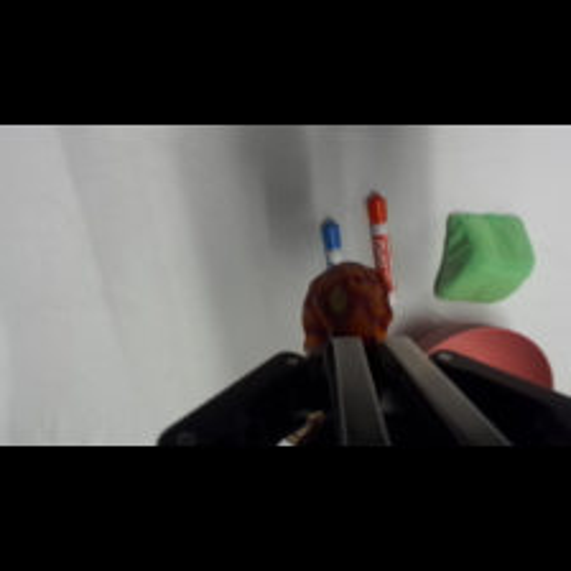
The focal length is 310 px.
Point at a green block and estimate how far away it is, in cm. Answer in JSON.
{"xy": [483, 256], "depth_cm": 31.2}
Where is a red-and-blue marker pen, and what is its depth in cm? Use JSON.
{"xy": [378, 245], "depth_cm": 33.4}
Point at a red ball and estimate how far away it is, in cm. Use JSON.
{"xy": [345, 307], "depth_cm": 13.5}
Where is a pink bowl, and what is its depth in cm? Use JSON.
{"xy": [490, 347], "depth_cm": 36.6}
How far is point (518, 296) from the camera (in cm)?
37.4
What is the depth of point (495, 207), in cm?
34.5
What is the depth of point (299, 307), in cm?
35.7
